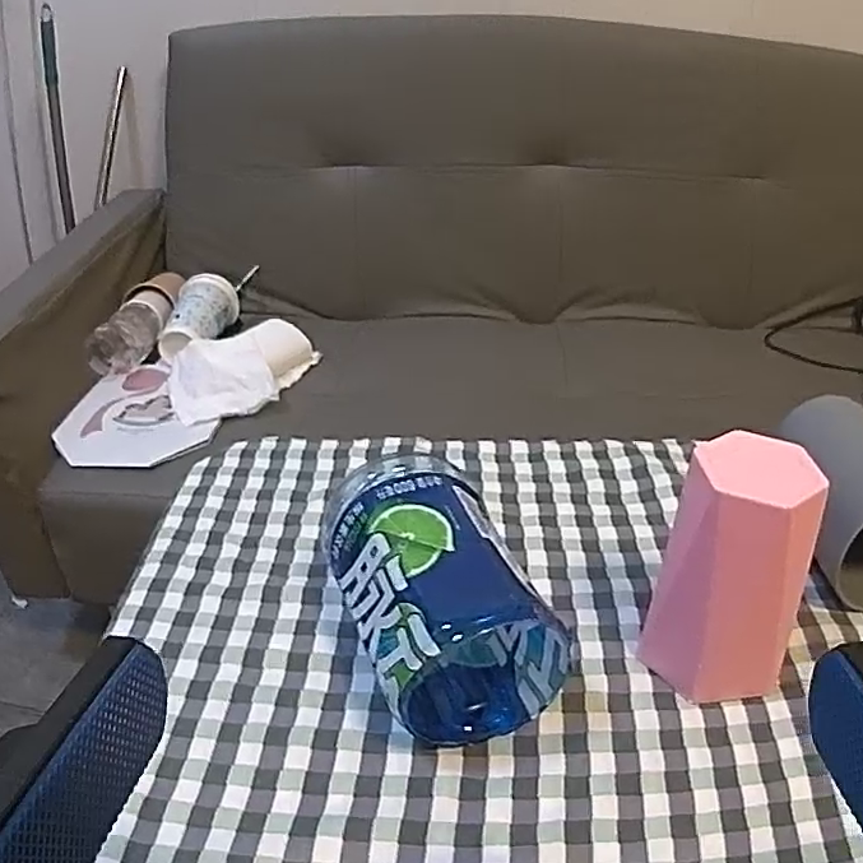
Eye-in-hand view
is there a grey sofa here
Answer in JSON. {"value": true}
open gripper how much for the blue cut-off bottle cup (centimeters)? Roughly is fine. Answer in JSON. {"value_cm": 6}
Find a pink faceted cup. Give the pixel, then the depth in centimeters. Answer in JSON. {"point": [729, 571], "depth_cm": 27}
